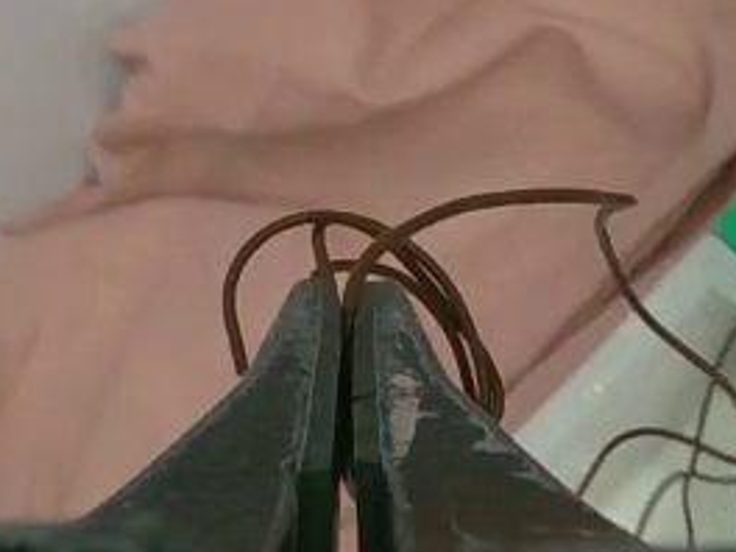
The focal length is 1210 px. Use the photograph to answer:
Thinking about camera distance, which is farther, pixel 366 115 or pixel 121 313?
pixel 121 313

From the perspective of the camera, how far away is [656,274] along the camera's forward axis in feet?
1.316

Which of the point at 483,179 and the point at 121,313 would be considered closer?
the point at 483,179

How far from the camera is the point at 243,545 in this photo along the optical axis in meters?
0.076

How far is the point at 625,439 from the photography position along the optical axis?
1.232ft

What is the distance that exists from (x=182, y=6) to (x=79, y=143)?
0.090 m

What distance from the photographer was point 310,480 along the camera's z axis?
8.8 centimetres

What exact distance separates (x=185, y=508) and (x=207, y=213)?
41.0 cm

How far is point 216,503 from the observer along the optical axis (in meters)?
0.084

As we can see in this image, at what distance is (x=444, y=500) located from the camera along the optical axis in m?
0.084

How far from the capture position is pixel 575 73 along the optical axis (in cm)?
43.3

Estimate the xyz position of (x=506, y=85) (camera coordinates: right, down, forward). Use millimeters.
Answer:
(51, -72, 445)

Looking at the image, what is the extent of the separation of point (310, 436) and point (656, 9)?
14.41 inches

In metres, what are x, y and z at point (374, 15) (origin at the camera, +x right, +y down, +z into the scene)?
(0.003, -0.100, 0.454)

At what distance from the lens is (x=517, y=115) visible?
444mm

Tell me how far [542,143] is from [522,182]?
0.016 m

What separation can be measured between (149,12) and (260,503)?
432 mm

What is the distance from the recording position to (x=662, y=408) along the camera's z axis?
0.375 meters

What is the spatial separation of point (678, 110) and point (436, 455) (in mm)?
350

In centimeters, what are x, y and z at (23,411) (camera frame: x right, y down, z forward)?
(-13.8, 5.3, 49.1)
